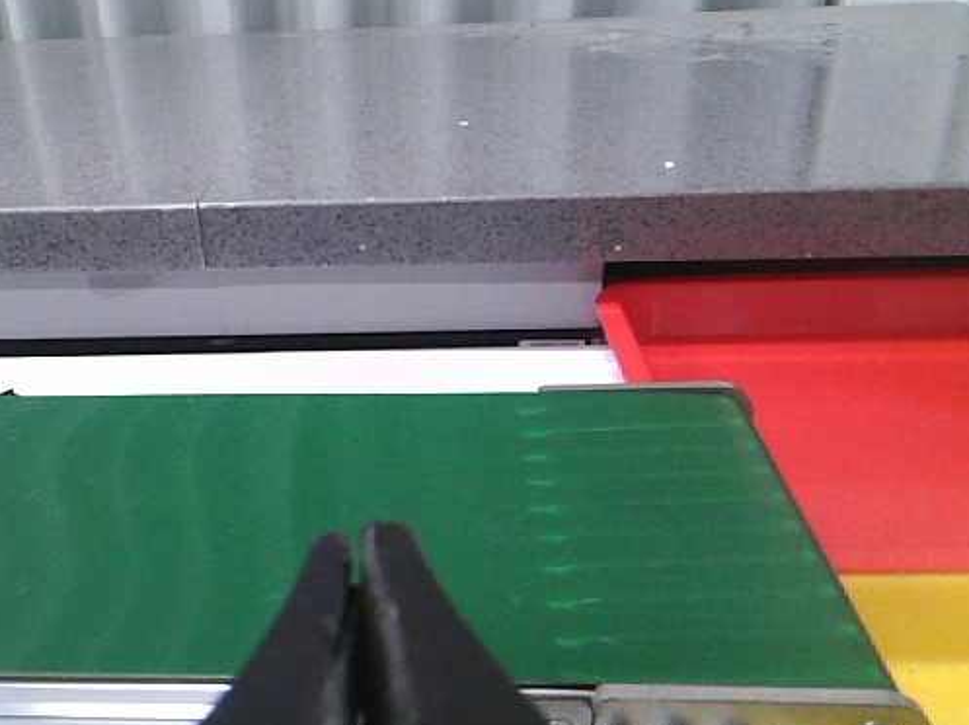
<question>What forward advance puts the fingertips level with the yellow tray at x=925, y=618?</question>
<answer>6.6 inches</answer>
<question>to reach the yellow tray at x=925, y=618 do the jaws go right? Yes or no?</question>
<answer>yes</answer>
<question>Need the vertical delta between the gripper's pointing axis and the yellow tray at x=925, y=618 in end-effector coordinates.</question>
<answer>5.0 inches down</answer>
